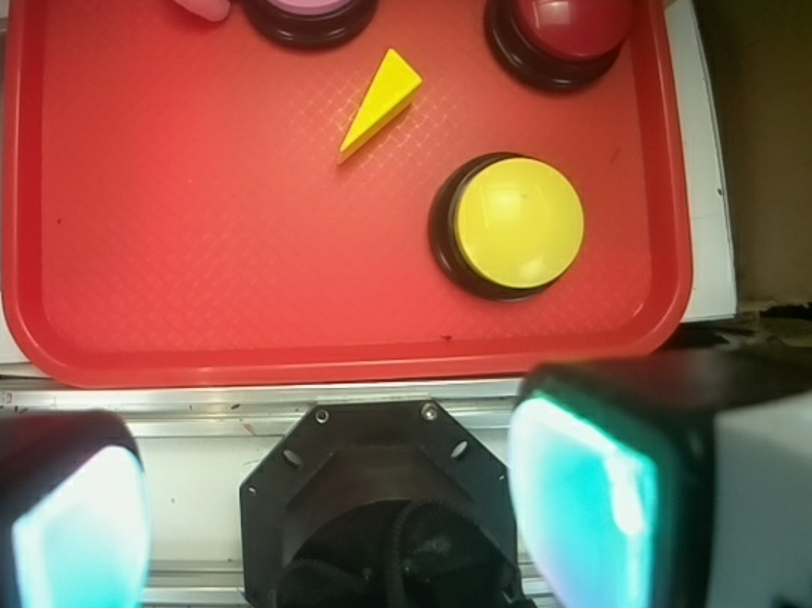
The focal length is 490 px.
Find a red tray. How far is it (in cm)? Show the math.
Location: (182, 244)
Opposite edges: (5, 144), (678, 144)
Size in the image = 678 − 5 = 673 px
True size ≈ 41.1 cm
Distance = focal length × true size / size in the image = 490 × 41.1 / 673 = 29.9 cm
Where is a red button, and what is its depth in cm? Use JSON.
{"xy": [573, 6], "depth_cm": 27.2}
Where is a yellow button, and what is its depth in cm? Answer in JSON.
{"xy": [516, 222], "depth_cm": 26.3}
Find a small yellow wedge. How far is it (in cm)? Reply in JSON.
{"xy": [381, 103], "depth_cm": 26.9}
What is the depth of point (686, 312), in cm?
30.1
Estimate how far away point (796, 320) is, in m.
0.276
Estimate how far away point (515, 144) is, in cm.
30.1
